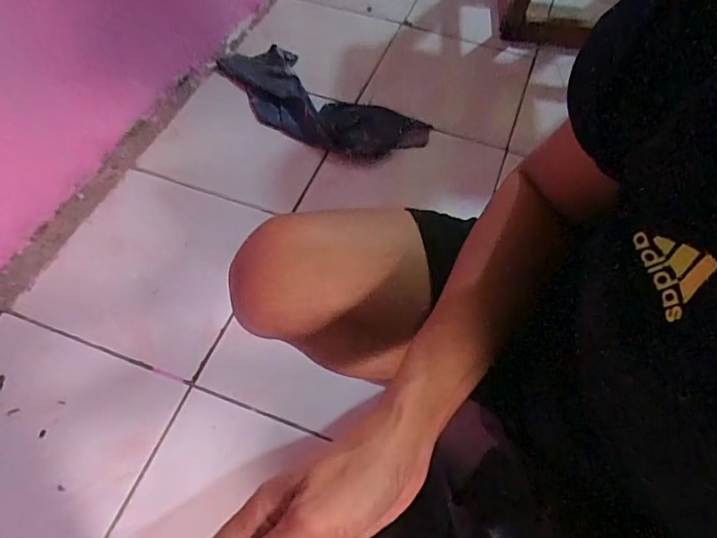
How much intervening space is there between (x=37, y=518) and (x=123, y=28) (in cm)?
82.6

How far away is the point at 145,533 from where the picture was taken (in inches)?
23.01

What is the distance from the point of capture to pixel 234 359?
2.255ft

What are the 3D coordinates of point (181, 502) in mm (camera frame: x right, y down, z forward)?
(-209, 276, 603)

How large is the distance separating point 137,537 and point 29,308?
14.20 inches

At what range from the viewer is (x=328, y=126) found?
3.211ft

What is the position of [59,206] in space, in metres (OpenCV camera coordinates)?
(-0.489, -0.103, 0.836)

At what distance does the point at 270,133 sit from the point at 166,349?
1.540 ft

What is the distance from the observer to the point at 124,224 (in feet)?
2.66

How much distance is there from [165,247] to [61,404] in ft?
0.88

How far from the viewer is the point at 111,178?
907 mm

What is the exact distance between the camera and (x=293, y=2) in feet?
4.21

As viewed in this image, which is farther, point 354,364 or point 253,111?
point 253,111

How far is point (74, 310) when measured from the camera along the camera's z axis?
730mm

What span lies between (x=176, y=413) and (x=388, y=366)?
0.37 metres

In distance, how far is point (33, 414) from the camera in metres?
0.65

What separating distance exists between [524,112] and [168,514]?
0.88 m

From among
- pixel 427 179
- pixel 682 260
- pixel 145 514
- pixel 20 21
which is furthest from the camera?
pixel 427 179

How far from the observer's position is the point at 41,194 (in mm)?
831

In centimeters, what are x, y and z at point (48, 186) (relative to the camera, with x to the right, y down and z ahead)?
(-50.7, -13.5, 83.6)

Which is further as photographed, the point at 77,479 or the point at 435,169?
the point at 435,169

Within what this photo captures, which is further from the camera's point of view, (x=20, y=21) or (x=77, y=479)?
(x=20, y=21)

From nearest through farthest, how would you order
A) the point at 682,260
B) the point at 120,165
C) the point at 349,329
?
the point at 682,260
the point at 349,329
the point at 120,165
